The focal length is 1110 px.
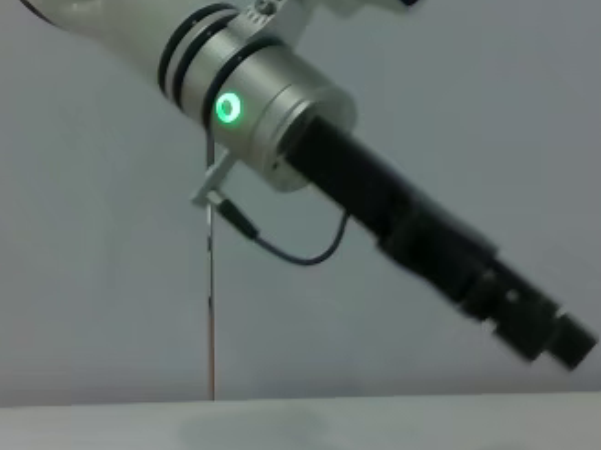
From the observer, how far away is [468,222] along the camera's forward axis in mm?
784

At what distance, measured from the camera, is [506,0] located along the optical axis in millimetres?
762

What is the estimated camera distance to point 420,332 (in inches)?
31.12

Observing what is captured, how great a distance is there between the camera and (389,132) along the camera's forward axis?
0.77m

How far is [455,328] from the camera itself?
0.79 metres

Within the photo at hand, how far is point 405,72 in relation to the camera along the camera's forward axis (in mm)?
764

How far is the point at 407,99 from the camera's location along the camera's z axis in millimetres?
767

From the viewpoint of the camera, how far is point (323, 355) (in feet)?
2.58

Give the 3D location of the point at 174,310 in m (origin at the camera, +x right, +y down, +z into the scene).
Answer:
(-0.088, 0.060, 0.779)

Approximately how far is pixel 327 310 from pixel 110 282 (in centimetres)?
15.3

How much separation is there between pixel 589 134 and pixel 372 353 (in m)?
0.21

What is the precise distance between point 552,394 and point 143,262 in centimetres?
30.3

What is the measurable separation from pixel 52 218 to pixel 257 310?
157mm

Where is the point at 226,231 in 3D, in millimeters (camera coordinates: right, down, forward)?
(-52, 5, 774)

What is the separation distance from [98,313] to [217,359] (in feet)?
0.29

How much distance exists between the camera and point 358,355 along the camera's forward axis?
787mm

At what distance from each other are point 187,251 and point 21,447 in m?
0.17

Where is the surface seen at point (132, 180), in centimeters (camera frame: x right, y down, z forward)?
(-11.6, -3.1, 76.4)
